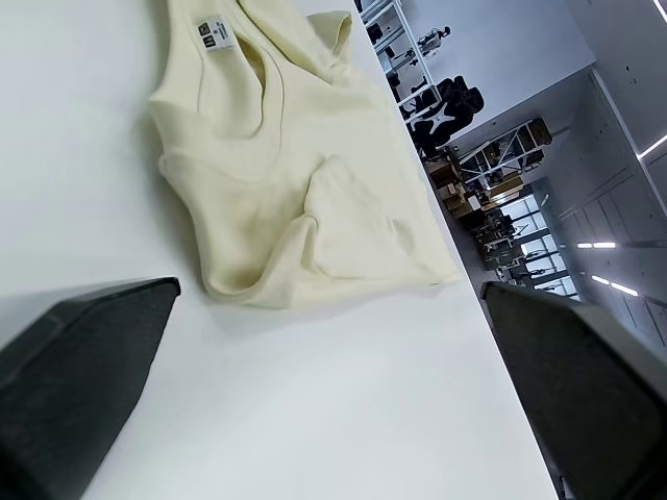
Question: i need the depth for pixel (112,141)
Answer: 11.2 cm

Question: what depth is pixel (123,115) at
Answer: 12.0 cm

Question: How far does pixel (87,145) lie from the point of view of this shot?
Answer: 10.5 cm

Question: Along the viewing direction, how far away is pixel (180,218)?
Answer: 12.1 cm

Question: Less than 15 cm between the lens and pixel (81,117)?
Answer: yep

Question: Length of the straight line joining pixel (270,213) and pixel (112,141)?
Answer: 6.4 cm

